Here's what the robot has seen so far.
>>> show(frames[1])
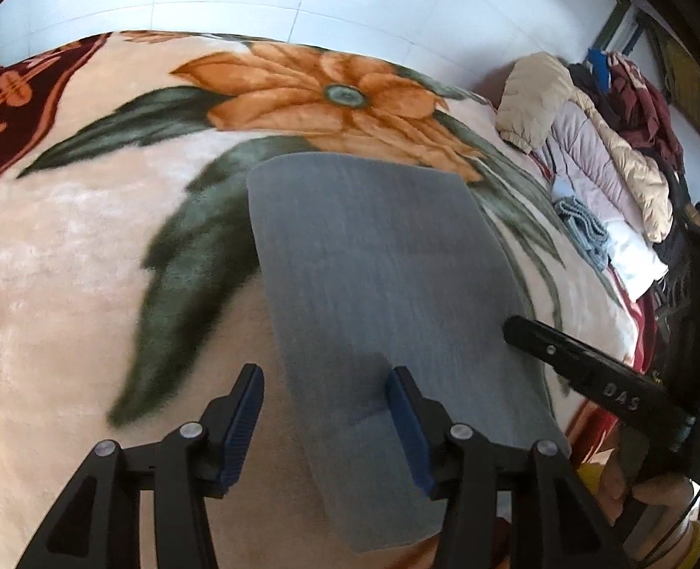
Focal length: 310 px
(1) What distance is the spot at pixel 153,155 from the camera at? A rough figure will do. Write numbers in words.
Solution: one hundred ninety-six millimetres
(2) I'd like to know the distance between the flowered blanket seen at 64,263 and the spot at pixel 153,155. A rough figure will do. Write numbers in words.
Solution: one hundred twenty-one millimetres
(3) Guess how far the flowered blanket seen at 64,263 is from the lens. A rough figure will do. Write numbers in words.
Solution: one hundred twenty-one millimetres
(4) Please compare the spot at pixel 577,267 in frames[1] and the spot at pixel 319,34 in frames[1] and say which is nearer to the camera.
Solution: the spot at pixel 577,267 in frames[1]
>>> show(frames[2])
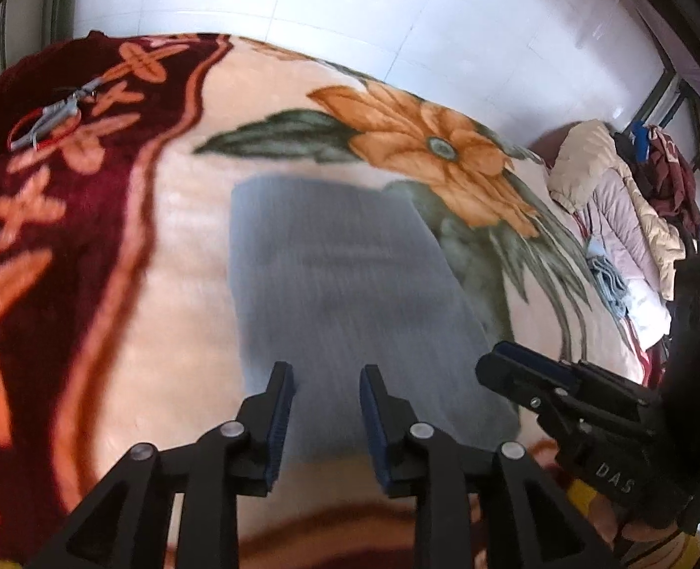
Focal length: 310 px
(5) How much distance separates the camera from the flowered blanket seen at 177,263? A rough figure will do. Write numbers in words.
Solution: one hundred eighty millimetres
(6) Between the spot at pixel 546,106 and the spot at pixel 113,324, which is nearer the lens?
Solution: the spot at pixel 113,324
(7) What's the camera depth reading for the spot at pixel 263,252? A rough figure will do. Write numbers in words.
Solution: one hundred seventy-one millimetres
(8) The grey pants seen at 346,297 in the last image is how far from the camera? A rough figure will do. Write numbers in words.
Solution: one hundred seventy-three millimetres
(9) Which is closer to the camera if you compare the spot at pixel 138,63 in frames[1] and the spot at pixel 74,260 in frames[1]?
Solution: the spot at pixel 74,260 in frames[1]
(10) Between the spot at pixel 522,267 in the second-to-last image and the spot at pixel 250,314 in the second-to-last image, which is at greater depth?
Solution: the spot at pixel 522,267 in the second-to-last image
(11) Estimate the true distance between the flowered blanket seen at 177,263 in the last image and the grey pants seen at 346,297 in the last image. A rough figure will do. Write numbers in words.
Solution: one hundred fifteen millimetres
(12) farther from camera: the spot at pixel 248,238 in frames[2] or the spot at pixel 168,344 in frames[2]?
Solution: the spot at pixel 248,238 in frames[2]
